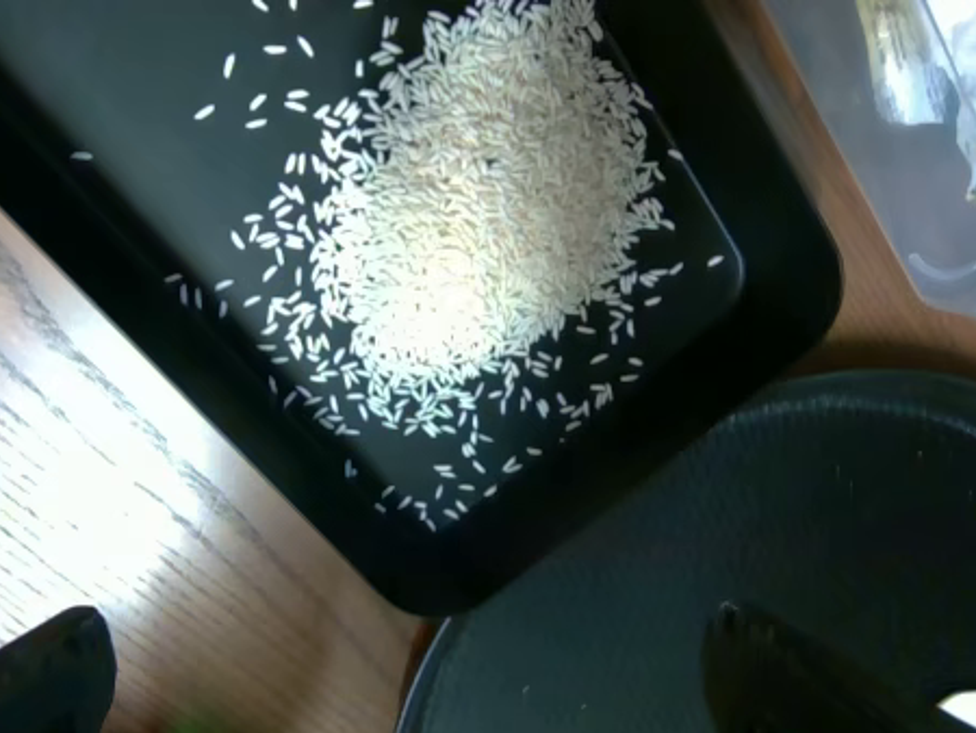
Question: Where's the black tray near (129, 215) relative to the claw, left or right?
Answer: left

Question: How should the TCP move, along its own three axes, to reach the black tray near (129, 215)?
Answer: 9.3 centimeters left; 2.3 centimeters up; 16.1 centimeters forward

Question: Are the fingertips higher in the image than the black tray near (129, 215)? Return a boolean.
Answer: false

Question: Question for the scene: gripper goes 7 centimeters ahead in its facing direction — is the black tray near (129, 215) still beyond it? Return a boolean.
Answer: true

